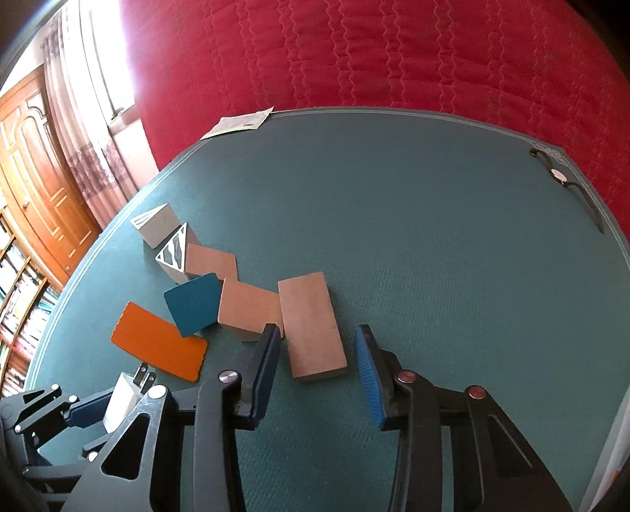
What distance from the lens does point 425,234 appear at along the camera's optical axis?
0.169 m

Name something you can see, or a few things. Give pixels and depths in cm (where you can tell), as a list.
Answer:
- round table [433,236]: 16.6 cm
- red quilted cover [374,55]
- patterned curtain [75,130]
- brown panelled wooden door [36,185]
- window [114,71]

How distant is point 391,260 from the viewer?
160 millimetres

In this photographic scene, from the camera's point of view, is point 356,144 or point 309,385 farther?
point 356,144

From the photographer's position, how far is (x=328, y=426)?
101mm

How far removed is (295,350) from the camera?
11.6 centimetres

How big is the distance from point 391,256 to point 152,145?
932 millimetres

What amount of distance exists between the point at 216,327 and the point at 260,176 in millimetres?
183

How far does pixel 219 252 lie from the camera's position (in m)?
0.174

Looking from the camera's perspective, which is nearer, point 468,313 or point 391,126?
point 468,313

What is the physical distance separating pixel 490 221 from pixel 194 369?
0.247 m

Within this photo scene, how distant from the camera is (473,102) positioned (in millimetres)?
306

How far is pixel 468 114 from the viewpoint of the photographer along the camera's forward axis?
0.328 metres

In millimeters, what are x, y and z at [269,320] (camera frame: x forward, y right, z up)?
(134, -26, -30)

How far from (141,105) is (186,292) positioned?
895mm

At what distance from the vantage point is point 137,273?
0.196 metres

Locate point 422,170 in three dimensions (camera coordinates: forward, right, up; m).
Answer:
(0.224, 0.111, 0.101)

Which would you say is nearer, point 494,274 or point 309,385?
point 309,385
